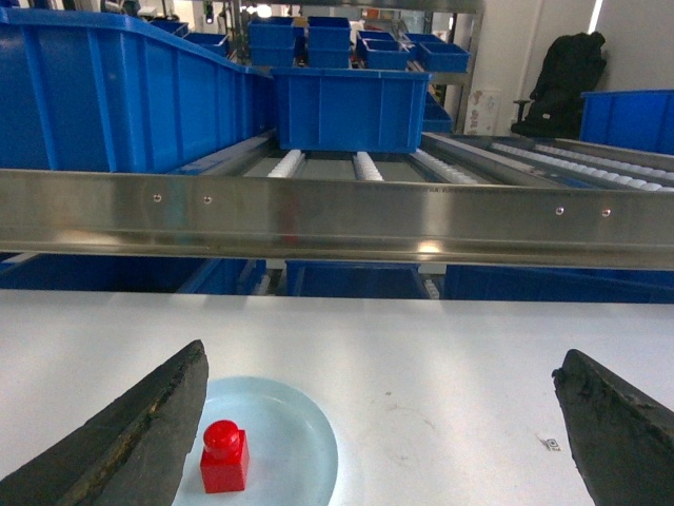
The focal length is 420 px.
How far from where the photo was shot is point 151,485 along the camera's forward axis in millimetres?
76

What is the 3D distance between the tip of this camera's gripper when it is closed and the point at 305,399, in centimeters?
32.5

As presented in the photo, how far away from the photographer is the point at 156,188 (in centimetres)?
47.2

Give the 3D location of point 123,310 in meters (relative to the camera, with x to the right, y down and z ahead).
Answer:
(-0.286, 0.063, 0.545)

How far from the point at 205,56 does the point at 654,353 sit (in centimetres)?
75.9

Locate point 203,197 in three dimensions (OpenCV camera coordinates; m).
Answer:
(-0.160, -0.073, 0.479)

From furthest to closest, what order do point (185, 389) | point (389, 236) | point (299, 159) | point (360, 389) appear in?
point (299, 159) → point (389, 236) → point (360, 389) → point (185, 389)

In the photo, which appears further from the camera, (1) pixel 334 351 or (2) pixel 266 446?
(1) pixel 334 351

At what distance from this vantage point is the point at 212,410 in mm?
402

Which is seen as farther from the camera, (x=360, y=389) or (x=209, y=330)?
(x=209, y=330)

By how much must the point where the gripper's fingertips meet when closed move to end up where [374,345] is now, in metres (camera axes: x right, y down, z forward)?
(0.028, 0.078, 0.407)

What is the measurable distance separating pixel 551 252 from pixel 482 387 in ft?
0.669

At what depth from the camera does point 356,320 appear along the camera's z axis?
1.794 ft

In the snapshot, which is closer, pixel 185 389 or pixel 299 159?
pixel 185 389

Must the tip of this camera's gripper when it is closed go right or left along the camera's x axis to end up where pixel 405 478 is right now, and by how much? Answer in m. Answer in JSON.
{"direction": "right", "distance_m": 0.043}

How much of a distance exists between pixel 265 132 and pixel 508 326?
81.0cm

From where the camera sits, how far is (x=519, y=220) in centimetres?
51.1

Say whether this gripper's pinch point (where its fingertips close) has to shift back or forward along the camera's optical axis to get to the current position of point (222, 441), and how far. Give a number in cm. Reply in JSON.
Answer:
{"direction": "forward", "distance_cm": 21.4}

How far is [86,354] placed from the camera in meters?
0.472

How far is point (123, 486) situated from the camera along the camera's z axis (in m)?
0.068

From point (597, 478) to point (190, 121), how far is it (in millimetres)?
674

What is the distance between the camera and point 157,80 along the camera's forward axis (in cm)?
50.7

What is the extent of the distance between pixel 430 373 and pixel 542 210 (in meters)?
0.239

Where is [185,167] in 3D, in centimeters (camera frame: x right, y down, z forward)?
(-19.6, -11.7, 52.0)

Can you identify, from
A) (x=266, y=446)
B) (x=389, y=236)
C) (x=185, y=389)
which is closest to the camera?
(x=185, y=389)

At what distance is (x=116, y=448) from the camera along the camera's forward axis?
0.066 m

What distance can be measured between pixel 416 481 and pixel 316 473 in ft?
0.277
